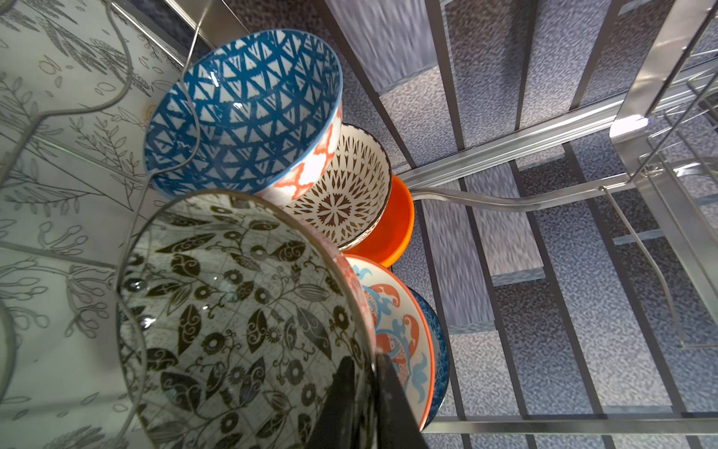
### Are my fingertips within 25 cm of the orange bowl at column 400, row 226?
Yes

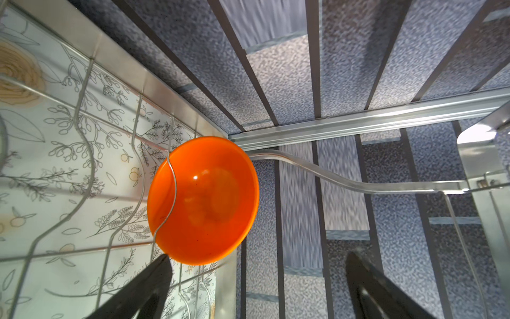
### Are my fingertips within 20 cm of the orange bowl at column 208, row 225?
Yes

